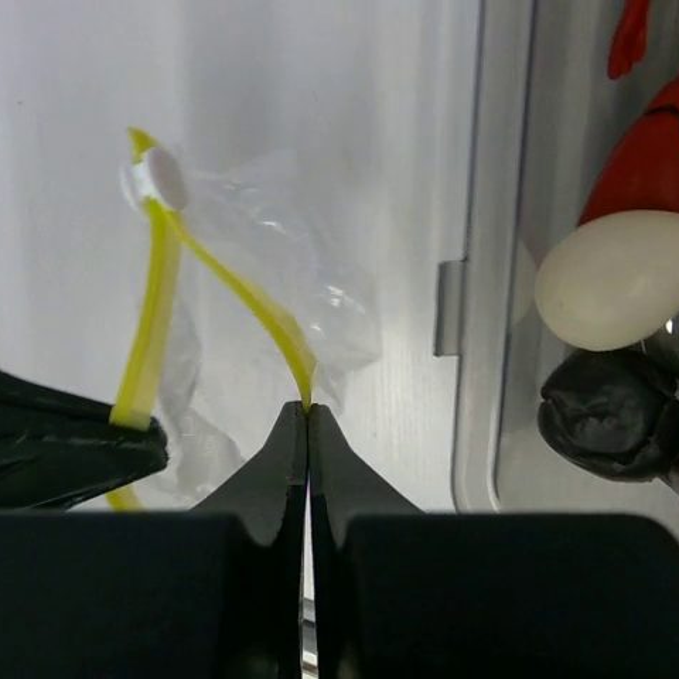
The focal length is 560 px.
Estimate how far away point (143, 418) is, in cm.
16.0
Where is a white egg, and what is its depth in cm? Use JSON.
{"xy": [627, 269], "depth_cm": 19.1}
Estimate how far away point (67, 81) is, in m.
0.377
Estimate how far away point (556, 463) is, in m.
0.275
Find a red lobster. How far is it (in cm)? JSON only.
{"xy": [658, 169], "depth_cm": 20.4}
